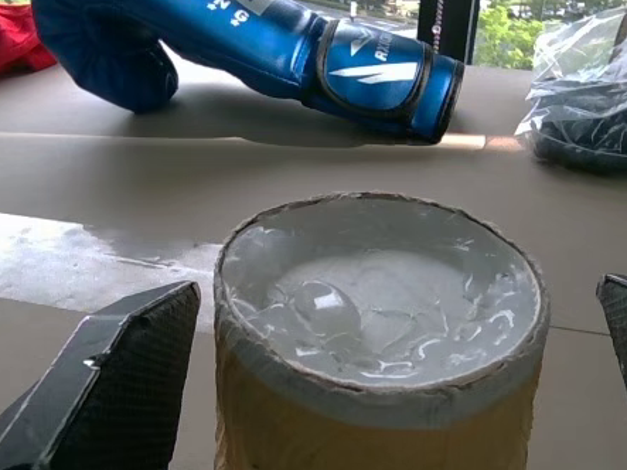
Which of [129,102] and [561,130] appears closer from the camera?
[561,130]

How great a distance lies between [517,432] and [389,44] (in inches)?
12.45

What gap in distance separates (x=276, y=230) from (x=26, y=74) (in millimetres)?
486

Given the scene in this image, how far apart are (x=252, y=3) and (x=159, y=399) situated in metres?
0.321

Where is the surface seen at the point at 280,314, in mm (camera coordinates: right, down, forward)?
(-4, 11, 78)

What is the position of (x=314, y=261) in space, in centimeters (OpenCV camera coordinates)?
(0.0, 0.4, 9.0)

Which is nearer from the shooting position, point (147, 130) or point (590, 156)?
point (590, 156)

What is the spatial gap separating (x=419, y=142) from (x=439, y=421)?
0.306m

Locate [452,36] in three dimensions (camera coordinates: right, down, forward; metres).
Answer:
(0.148, -0.212, 0.590)

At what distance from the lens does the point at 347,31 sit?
0.364 metres

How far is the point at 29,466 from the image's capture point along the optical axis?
0.058m

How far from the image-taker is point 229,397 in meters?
0.080

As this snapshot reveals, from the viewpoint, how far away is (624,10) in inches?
15.49

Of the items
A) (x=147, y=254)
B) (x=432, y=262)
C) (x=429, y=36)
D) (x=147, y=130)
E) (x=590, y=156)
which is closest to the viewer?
(x=432, y=262)

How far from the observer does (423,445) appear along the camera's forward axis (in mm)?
73

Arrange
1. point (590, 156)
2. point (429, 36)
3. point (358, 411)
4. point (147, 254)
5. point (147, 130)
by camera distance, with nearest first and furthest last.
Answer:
point (358, 411) → point (147, 254) → point (590, 156) → point (147, 130) → point (429, 36)

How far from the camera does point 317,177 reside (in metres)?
0.309

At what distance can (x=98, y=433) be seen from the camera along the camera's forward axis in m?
0.065

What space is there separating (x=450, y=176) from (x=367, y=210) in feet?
0.741

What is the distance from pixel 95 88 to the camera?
1.237 feet

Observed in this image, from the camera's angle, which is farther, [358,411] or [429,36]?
[429,36]

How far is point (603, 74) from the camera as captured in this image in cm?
35.6
